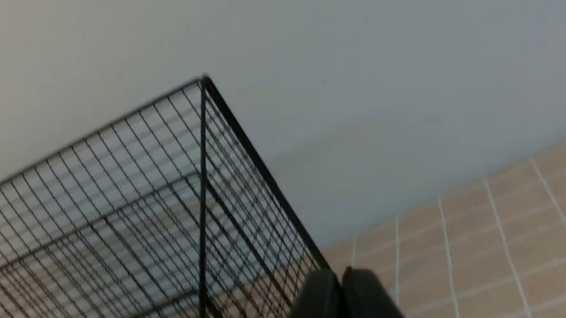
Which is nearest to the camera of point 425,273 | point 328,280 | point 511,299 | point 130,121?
point 328,280

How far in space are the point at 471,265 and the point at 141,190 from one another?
341 millimetres

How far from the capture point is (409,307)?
0.466 metres

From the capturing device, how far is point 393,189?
0.602m

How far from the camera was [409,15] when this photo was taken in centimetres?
52.1

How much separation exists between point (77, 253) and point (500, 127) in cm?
47.6

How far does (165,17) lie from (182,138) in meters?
0.117

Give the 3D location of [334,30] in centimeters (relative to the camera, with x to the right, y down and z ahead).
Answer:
(4.7, -11.8, 53.5)

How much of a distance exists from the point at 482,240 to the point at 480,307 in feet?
0.278

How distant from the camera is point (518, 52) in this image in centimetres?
52.2

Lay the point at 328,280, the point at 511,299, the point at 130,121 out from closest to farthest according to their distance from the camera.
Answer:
the point at 328,280, the point at 511,299, the point at 130,121

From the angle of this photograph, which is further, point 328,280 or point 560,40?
point 560,40

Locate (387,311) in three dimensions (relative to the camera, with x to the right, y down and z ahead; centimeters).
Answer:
(1.7, 2.5, 9.5)

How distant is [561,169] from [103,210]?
0.460 m

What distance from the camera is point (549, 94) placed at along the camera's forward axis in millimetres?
535

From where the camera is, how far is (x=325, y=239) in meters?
0.641

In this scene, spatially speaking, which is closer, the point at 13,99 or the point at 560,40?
the point at 560,40

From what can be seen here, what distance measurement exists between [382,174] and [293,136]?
0.328 feet

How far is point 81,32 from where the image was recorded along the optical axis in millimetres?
567

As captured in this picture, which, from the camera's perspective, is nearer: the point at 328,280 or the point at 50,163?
the point at 328,280

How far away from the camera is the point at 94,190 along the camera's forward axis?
2.068 ft

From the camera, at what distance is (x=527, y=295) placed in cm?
40.3

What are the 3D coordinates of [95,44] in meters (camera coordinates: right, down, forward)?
(-0.177, -0.108, 0.571)
